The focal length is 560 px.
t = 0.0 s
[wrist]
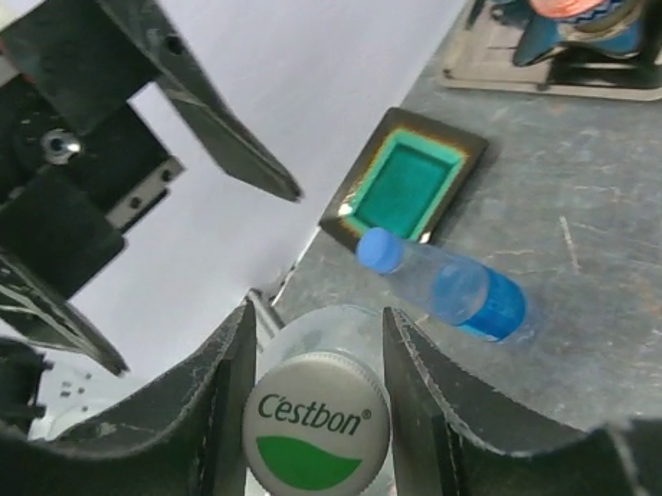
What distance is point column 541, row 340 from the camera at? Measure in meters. around 0.545 m
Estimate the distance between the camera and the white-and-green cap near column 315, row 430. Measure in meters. around 0.117 m
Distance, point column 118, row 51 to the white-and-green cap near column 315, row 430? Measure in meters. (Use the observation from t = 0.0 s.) around 0.197 m
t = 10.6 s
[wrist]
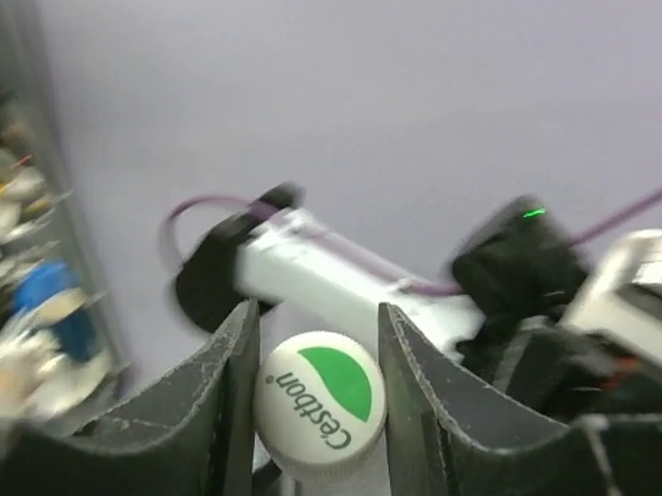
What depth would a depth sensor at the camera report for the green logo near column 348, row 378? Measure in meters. around 0.128 m
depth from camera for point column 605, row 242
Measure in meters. around 0.899 m
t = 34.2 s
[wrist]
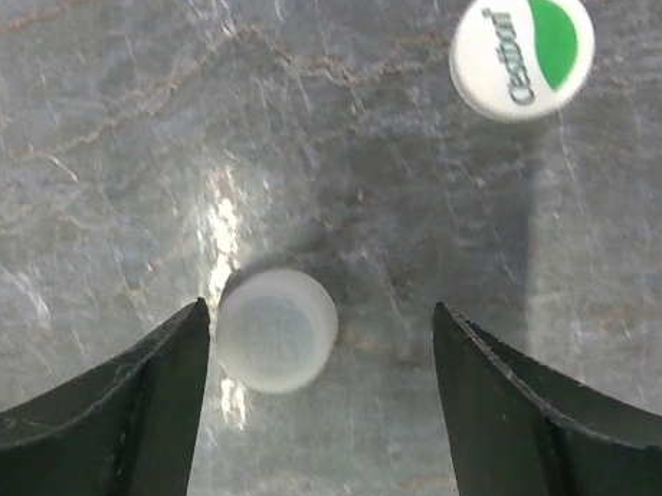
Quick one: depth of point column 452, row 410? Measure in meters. around 0.130 m
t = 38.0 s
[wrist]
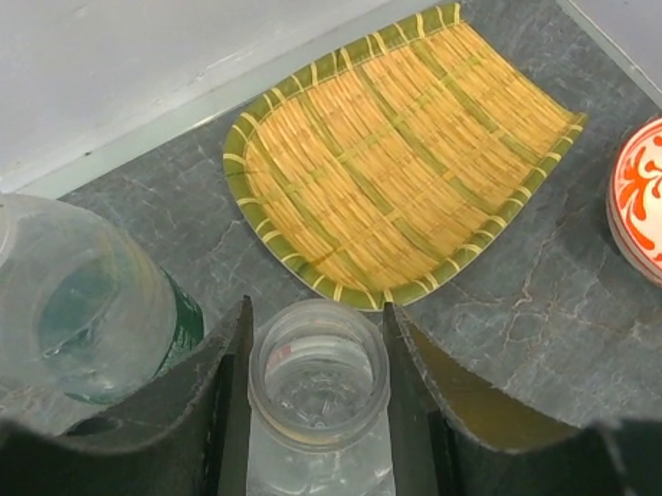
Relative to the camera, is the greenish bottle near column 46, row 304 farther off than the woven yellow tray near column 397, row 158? no
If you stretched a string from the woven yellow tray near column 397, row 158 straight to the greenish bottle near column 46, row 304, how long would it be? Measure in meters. around 0.259 m
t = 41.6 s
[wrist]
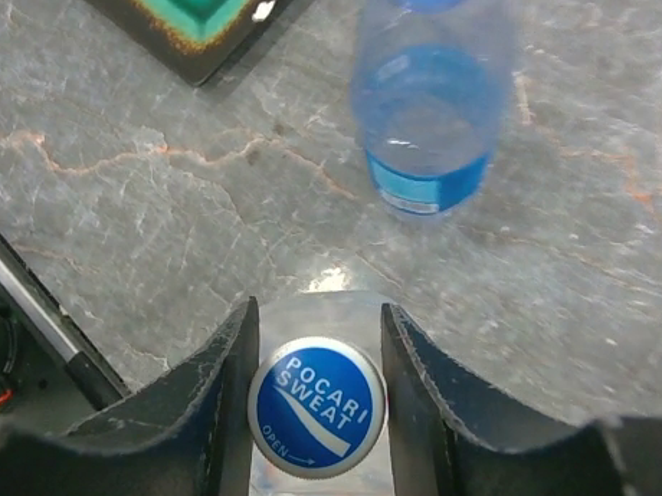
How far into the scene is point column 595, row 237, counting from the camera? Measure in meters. around 0.327 m
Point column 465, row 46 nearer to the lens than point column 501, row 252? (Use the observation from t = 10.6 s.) no
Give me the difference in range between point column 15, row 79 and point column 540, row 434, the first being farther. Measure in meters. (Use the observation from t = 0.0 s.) around 0.164 m
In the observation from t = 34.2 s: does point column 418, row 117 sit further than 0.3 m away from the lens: no
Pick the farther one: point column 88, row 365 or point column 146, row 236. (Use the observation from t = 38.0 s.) point column 146, row 236
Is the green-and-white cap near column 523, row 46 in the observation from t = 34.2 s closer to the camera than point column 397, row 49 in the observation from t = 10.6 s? yes
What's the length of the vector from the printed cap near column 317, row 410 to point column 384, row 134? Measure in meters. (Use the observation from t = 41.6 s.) around 0.127 m
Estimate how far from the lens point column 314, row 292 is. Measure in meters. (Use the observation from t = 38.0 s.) around 0.353 m
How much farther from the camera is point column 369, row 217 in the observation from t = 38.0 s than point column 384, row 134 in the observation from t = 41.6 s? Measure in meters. 0.146 m
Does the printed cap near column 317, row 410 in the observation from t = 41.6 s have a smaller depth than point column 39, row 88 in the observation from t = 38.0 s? yes
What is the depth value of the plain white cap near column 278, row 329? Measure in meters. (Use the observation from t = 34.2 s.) around 0.151 m
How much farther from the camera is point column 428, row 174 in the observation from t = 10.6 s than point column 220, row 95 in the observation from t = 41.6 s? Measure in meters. 0.444 m
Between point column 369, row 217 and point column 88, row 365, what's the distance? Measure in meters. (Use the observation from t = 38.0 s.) around 0.208 m
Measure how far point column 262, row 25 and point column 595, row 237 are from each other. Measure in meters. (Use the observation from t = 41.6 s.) around 0.250 m
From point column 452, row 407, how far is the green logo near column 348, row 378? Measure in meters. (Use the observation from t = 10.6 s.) around 0.048 m
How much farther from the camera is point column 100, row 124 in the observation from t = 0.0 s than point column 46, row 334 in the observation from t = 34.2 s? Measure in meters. 0.085 m
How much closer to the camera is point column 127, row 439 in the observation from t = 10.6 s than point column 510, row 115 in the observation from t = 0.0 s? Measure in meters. 0.607 m
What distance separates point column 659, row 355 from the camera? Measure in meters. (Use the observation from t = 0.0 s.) around 0.464 m
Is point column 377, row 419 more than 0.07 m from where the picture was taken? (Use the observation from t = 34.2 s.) yes
